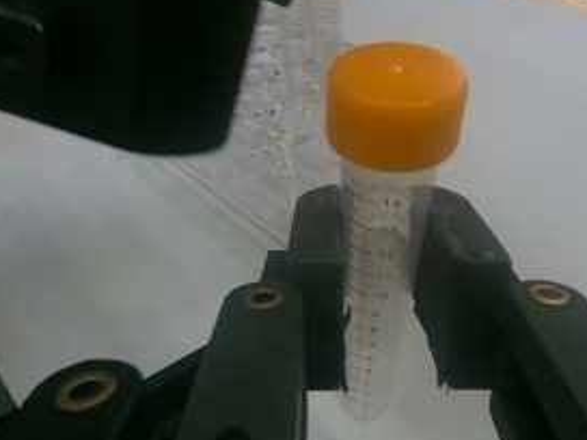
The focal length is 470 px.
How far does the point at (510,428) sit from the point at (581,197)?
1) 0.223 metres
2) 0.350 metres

1)

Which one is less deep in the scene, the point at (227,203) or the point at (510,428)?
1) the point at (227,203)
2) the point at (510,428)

2)

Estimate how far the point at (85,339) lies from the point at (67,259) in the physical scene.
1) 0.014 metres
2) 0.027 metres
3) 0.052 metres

3)

